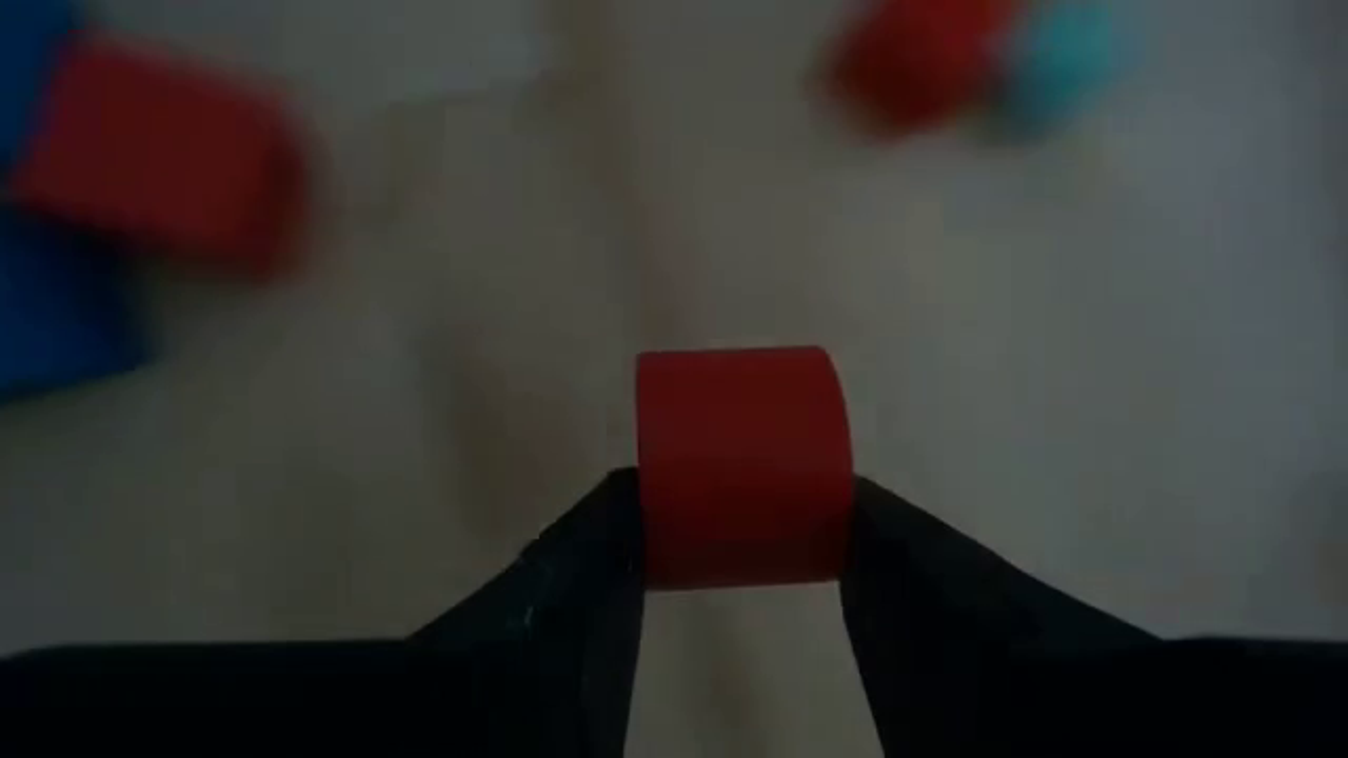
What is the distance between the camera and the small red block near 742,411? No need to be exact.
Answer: roughly 0.10 m
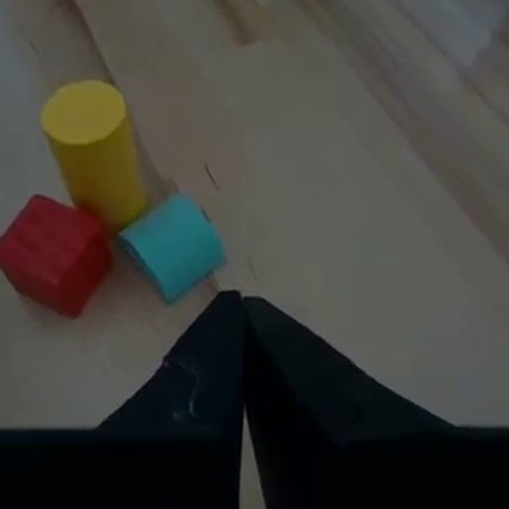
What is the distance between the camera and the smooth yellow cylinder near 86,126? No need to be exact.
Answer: roughly 0.18 m
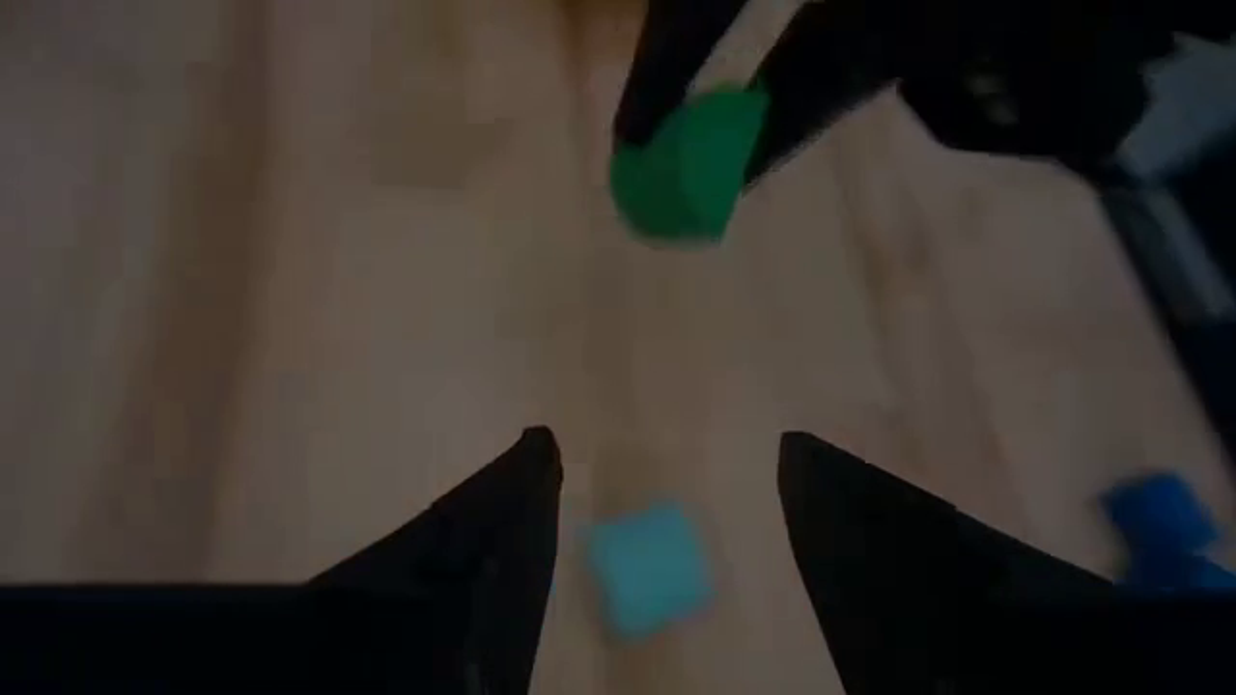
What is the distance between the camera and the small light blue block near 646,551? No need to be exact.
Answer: roughly 0.18 m
